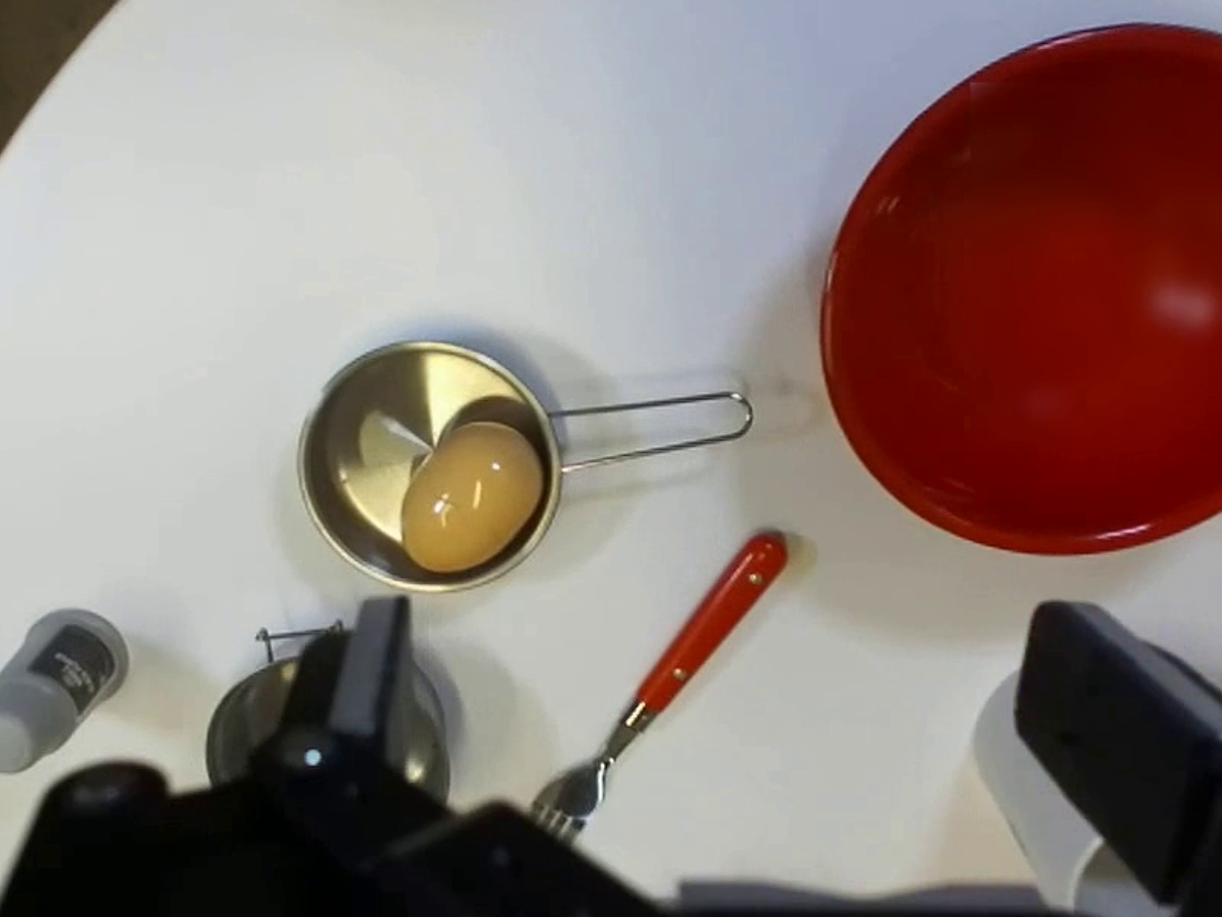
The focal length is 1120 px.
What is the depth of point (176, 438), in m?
0.453
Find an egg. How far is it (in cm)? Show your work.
Pixel: (476, 485)
Opposite edges: (417, 562), (521, 435)
Apparent span = √((521 − 417)² + (562 − 435)²) = 164 px
Actual span ≈ 6.1 cm
Distance = focal length × actual span / apparent span = 1120 × 6.1 / 164 = 41.7 cm
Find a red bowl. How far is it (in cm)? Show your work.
Pixel: (1114, 244)
Opposite edges: (990, 64), (1215, 513)
Apparent span = √((1215 − 990)² + (513 − 64)²) = 502 px
Actual span ≈ 15.8 cm
Distance = focal length × actual span / apparent span = 1120 × 15.8 / 502 = 35.3 cm
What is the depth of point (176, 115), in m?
0.411
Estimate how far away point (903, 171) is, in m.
0.353
